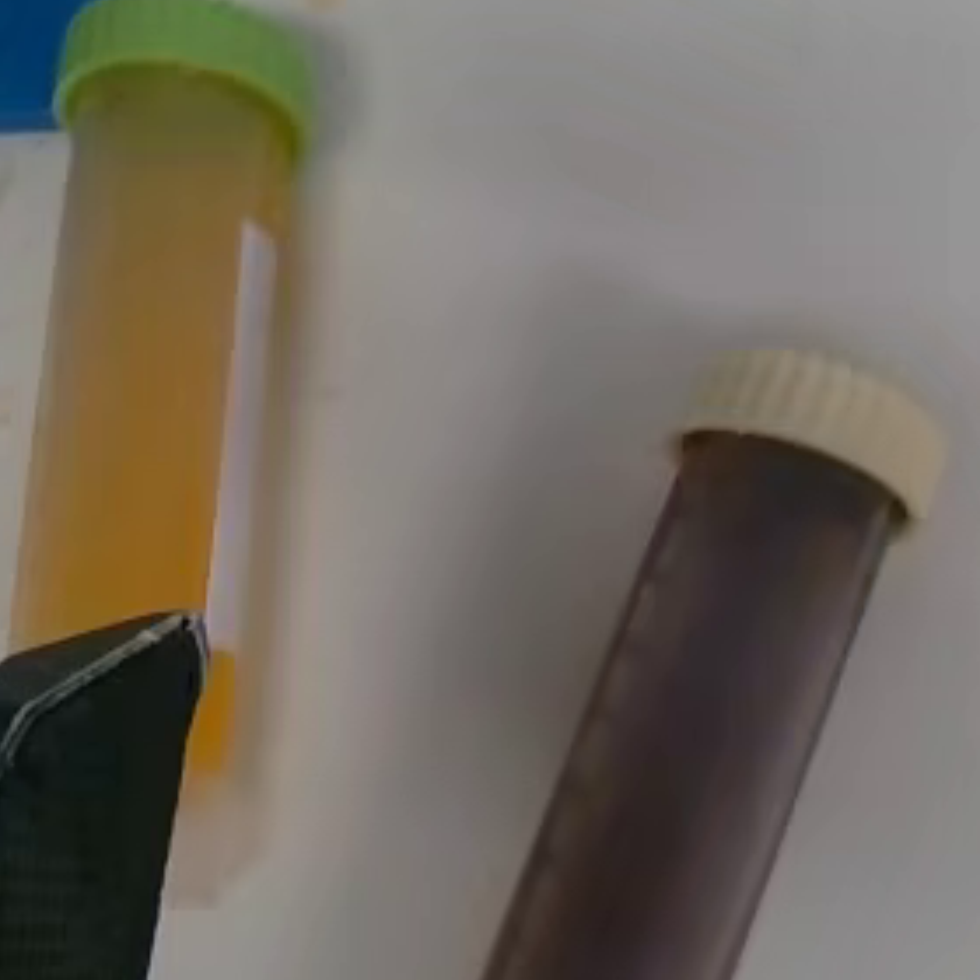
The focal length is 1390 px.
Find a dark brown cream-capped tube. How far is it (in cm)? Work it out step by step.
Pixel: (806, 460)
Edge pixels: (547, 814), (762, 897)
Span in the image = √((762 - 547)² + (897 - 814)²) = 230 px
Physical span ≈ 2.8 cm
Depth = focal length · physical span / span in the image = 1390 · 2.8 / 230 = 16.9 cm
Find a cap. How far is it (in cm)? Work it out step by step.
Pixel: (201, 33)
Edge pixels: (66, 46), (311, 83)
Span in the image = √((311 - 66)² + (83 - 46)²) = 248 px
Physical span ≈ 3.4 cm
Depth = focal length · physical span / span in the image = 1390 · 3.4 / 248 = 19.1 cm
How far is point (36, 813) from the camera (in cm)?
7.1
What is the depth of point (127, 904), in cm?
8.6
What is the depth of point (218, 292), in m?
0.188
